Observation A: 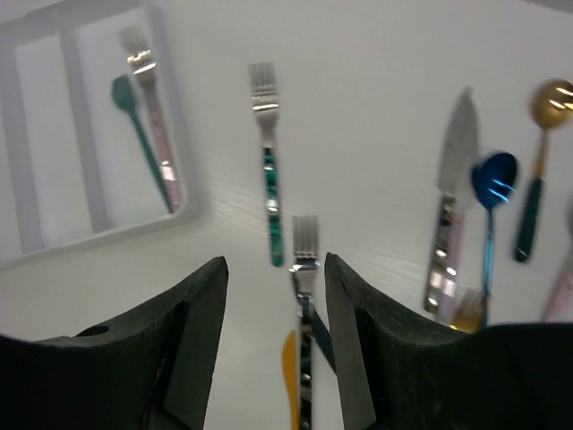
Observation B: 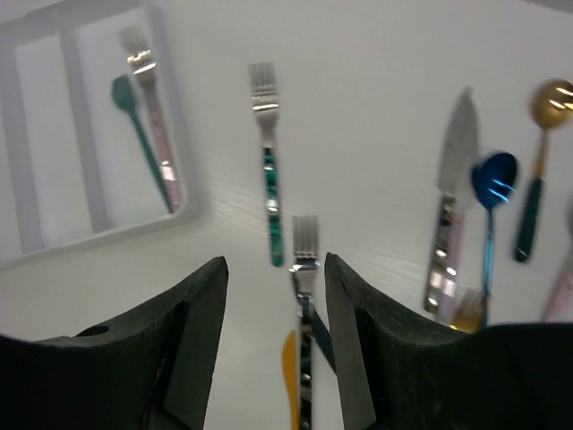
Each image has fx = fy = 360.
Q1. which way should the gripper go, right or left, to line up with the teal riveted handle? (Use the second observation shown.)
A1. right

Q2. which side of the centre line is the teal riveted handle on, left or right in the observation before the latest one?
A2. right

